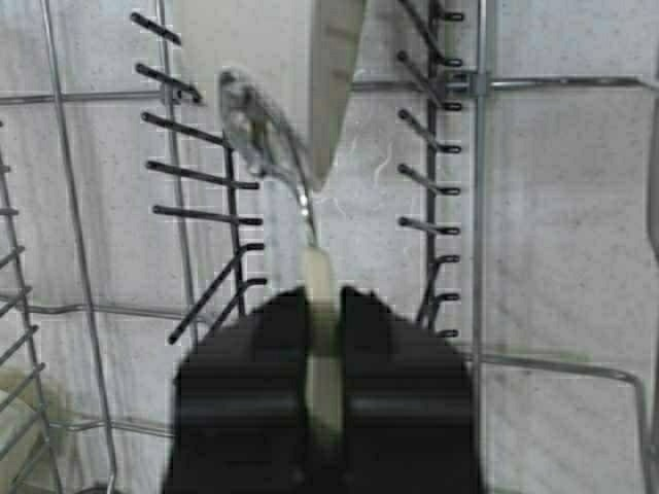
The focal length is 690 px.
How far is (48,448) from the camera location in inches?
16.50

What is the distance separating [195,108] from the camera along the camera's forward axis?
33.2 centimetres

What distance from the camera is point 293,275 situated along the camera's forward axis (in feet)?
1.13

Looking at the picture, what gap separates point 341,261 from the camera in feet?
1.11

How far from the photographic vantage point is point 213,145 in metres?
0.34

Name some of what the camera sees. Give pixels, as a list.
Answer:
- pan (270, 72)
- dish rack (207, 215)
